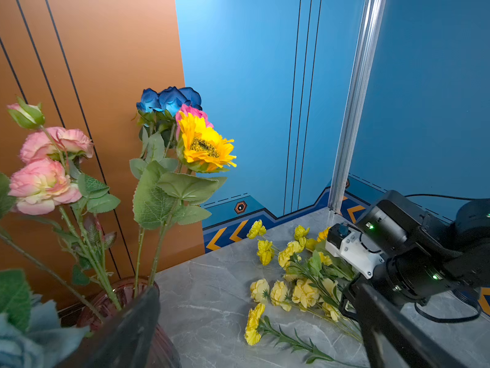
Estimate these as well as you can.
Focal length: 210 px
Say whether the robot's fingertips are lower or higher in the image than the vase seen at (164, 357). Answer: The robot's fingertips are higher in the image.
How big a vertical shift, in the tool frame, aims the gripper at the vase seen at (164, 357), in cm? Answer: Go 31.6 cm down.
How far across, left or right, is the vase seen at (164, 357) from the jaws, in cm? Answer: About 15.9 cm to the left.
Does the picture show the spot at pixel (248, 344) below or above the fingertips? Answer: In the picture, the spot at pixel (248, 344) is below the fingertips.
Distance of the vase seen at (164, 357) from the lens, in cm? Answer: About 34.5 cm from the camera.
